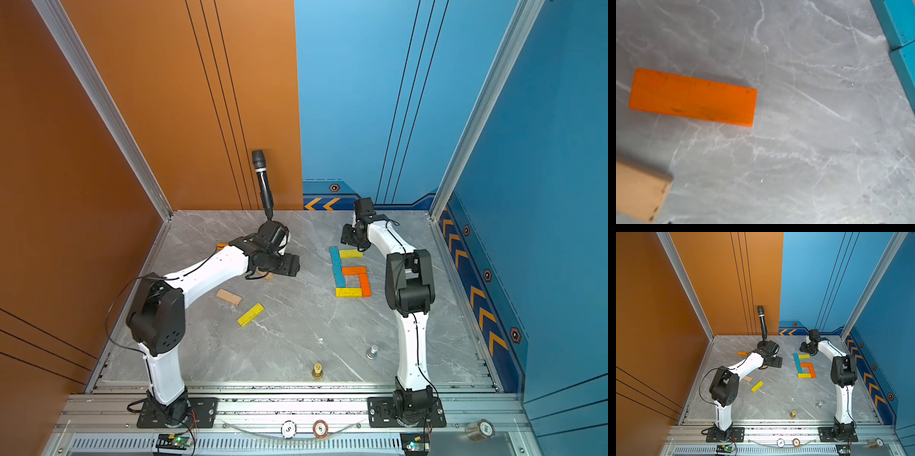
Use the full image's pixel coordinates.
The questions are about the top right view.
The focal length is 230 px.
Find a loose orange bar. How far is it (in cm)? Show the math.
Location: (692, 97)
Opposite edges: (632, 87), (754, 108)
Size in the image = sqrt((754 - 632)^2 + (108 - 87)^2) = 124 px
Physical size ≈ 8.8 cm
Depth = focal length * physical size / size in the image = 230 * 8.8 / 124 = 16.3 cm
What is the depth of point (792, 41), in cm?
20.4
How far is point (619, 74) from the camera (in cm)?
17.5
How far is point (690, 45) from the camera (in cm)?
18.7
